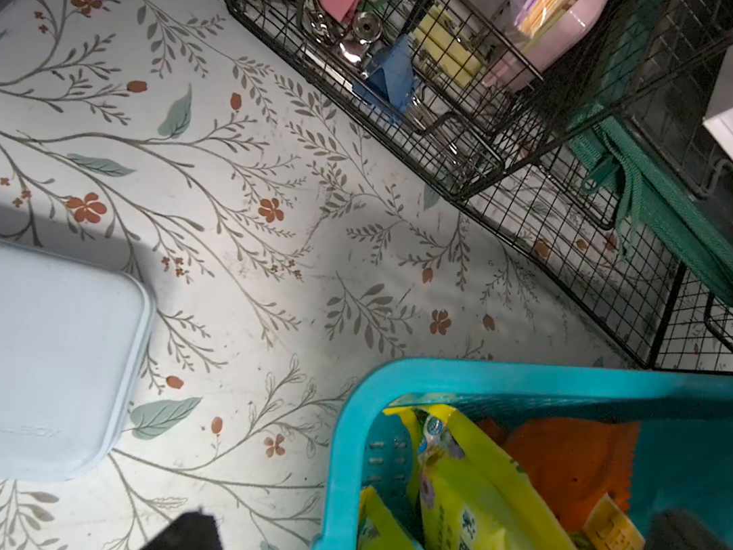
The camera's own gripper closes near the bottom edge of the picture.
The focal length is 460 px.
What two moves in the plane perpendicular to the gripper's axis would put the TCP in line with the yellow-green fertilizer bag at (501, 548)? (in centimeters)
Right by 2.8cm / down by 7.4cm.
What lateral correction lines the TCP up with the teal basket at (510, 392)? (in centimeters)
Right by 3.8cm.
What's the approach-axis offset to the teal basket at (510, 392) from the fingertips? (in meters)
0.098m.
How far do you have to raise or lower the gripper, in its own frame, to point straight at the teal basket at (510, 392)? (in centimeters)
Down by 4.8cm.
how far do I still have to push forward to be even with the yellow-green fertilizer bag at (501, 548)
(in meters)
0.047m.
